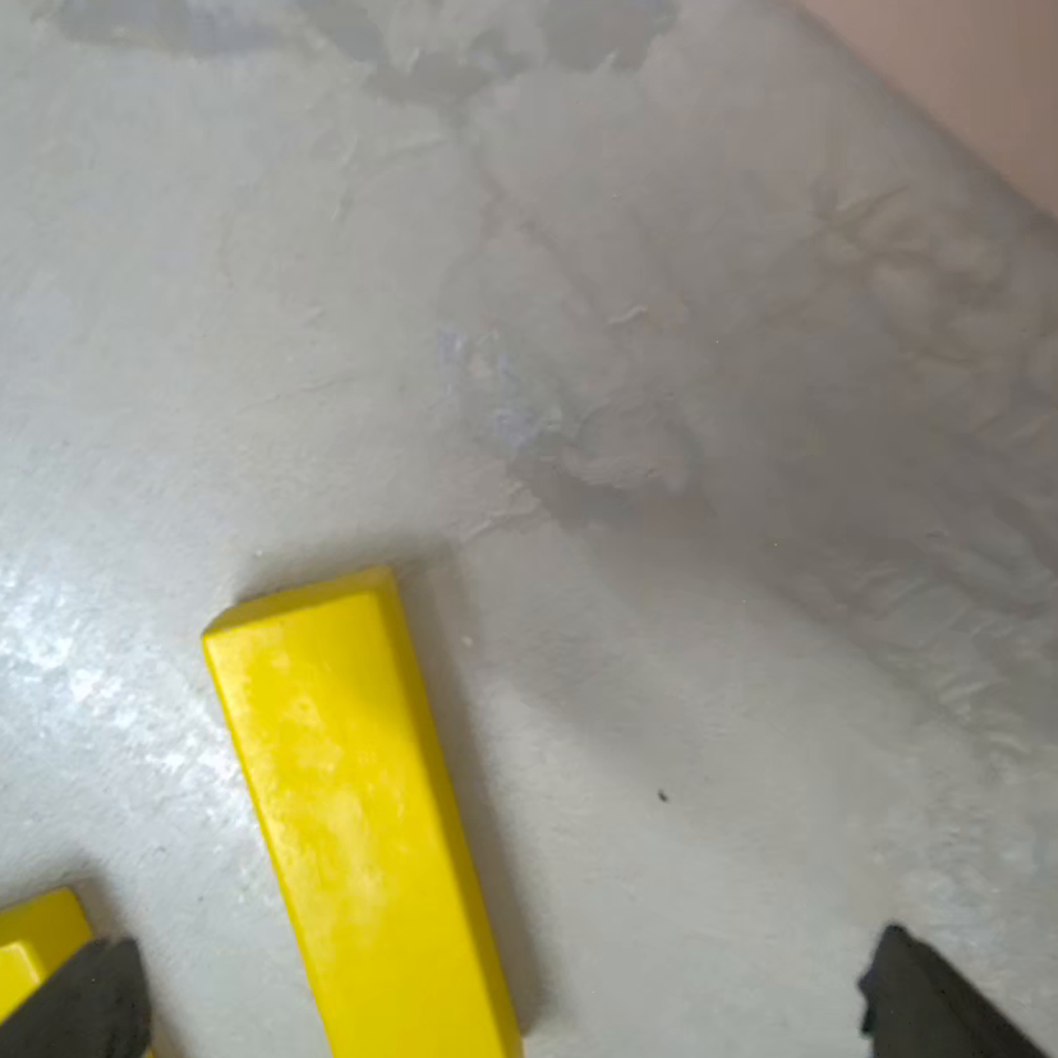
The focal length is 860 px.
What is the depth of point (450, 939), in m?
0.14
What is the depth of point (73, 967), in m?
0.09
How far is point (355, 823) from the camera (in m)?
0.14
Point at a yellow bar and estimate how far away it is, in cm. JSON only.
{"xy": [311, 658], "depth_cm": 13.5}
